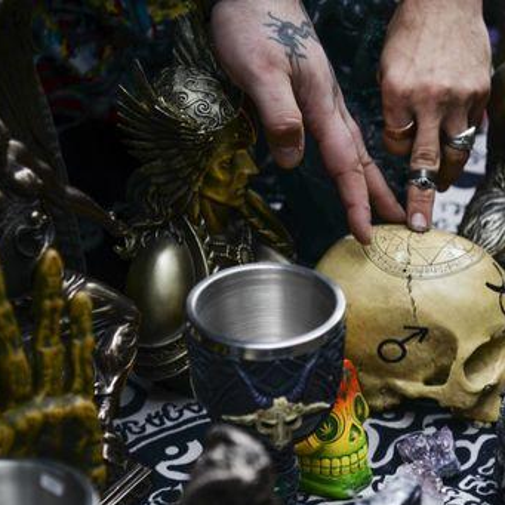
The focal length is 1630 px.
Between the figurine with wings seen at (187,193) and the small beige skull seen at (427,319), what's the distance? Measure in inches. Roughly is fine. I get 7 inches.
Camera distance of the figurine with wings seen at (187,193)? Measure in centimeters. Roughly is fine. About 110 centimeters.
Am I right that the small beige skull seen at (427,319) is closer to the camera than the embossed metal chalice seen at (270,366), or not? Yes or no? No
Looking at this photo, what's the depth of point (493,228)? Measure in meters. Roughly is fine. Close to 1.20 meters.
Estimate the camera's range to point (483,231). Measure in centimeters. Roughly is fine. It's about 120 centimeters away.
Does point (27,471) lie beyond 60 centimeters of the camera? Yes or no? Yes
